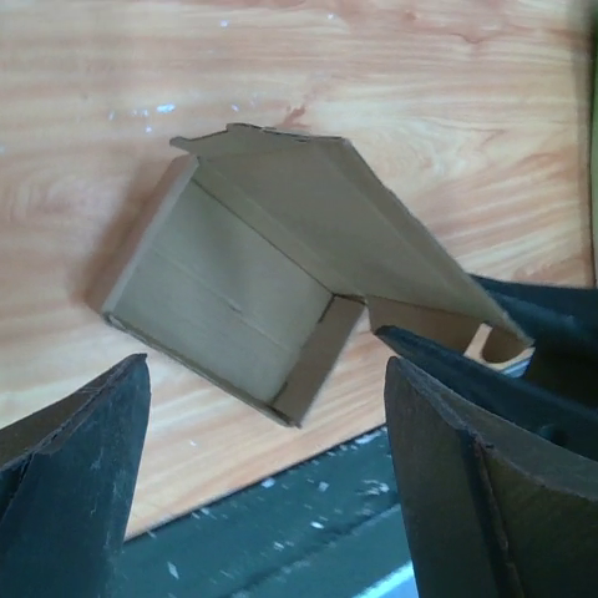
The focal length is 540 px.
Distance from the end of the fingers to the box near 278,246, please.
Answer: 16.0 cm
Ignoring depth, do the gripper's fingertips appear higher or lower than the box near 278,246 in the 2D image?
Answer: lower
